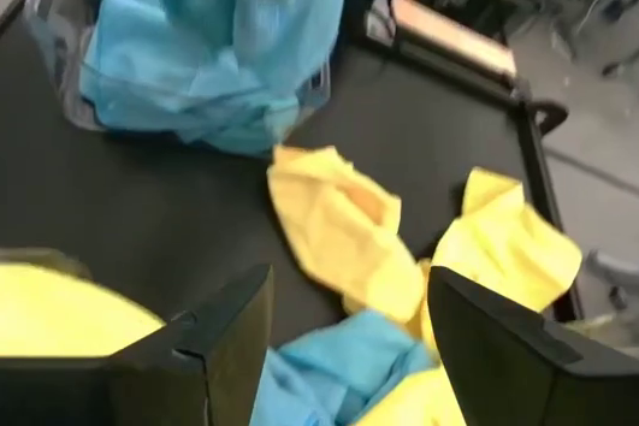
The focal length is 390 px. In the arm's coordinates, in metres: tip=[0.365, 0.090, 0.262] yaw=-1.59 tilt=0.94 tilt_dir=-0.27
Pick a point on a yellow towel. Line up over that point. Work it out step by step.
Yellow towel: at (11, 309)
Spot straight below the gripper: (224, 389)
Offset right in the picture ≈ -0.127 m
Offset up in the picture ≈ 0.017 m
Picture right, in the arm's axes = (cos(yaw), sin(yaw)) = (cos(-1.59), sin(-1.59)) = (-0.019, -1.000)
Picture up, in the arm's axes = (-sin(yaw), cos(yaw)) = (1.000, -0.019)
Move = offset right × picture right + offset up × picture up = -0.127 × (-0.019, -1.000) + 0.017 × (1.000, -0.019) = (0.019, 0.127) m
New position = tip + move = (0.365, 0.090) + (0.019, 0.127) = (0.384, 0.217) m
Length of the move = √(0.019² + 0.127²) = 0.128 m
Lined up to begin with (within 0.02 m)? 0.128 ≥ 0.02, so no
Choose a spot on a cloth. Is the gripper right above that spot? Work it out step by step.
Cloth: at (337, 211)
Spot straight below the gripper: (224, 389)
Offset right in the picture ≈ 0.077 m
Offset up in the picture ≈ 0.153 m
Picture right, in the arm's axes = (cos(yaw), sin(yaw)) = (cos(-1.59), sin(-1.59)) = (-0.019, -1.000)
Picture up, in the arm's axes = (-sin(yaw), cos(yaw)) = (1.000, -0.019)
Move = offset right × picture right + offset up × picture up = 0.077 × (-0.019, -1.000) + 0.153 × (1.000, -0.019) = (0.152, -0.080) m
New position = tip + move = (0.365, 0.090) + (0.152, -0.080) = (0.517, 0.010) m
Length of the move = √(0.152² + (-0.080)²) = 0.172 m
Lined up (within 0.02 m)? 0.172 ≥ 0.02, so no
